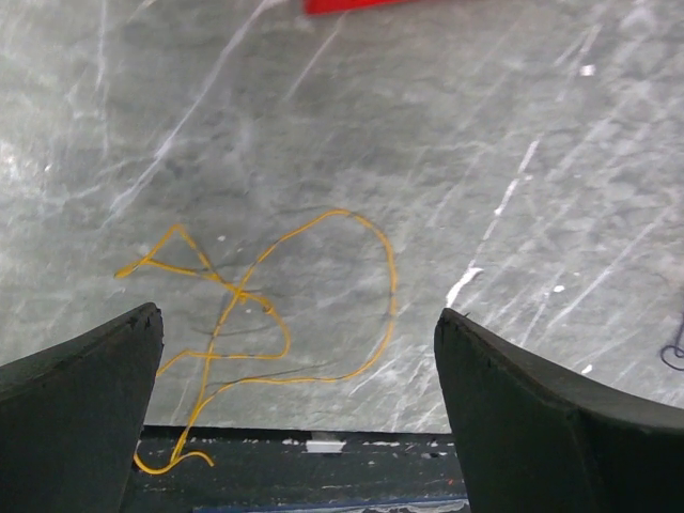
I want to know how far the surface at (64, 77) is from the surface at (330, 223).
They're about 12.8cm apart.
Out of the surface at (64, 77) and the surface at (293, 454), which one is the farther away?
It would be the surface at (293, 454).
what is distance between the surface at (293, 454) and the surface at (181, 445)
Straight line: 7.6cm.
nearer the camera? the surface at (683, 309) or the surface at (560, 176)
The closer one is the surface at (560, 176).
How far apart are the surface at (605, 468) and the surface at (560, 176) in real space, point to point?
Straight line: 24.5cm.
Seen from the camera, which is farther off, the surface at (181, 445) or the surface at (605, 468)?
It's the surface at (181, 445).
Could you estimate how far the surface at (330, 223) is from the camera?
That's 23.3cm.
